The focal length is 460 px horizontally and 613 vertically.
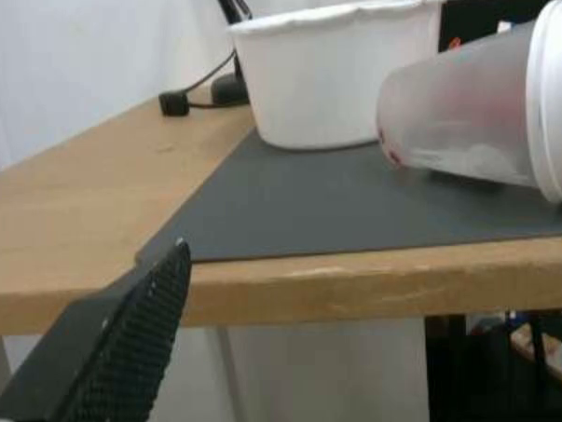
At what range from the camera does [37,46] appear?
0.977 m

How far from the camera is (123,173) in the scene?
48.2 centimetres

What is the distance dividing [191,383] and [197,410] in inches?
2.35

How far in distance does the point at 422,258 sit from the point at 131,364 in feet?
0.600

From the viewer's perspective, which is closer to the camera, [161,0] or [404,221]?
[404,221]

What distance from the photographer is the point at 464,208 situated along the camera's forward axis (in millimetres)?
278

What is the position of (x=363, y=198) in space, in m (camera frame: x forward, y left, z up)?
(0.317, -0.059, 0.006)

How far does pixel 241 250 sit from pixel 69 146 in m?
0.426

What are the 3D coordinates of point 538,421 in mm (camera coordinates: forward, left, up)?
(1073, -646, -399)

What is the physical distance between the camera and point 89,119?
99.6 cm

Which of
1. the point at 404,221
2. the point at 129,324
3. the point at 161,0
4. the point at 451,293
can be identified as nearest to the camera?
the point at 129,324

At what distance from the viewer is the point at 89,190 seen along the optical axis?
453 millimetres

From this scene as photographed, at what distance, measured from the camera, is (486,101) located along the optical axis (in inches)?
9.78

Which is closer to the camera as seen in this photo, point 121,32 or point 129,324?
point 129,324

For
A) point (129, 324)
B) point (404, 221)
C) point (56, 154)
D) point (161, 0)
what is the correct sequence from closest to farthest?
point (129, 324) < point (404, 221) < point (56, 154) < point (161, 0)

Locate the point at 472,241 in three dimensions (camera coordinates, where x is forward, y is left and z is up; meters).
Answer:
(0.245, -0.108, -0.013)

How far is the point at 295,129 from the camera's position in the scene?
1.389 ft

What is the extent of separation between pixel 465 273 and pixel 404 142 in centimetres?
11.1

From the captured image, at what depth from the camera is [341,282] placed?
0.250 metres

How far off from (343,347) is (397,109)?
784mm

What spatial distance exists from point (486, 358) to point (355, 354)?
45.3cm

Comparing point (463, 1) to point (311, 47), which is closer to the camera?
point (311, 47)

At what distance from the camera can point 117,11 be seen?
3.002 feet
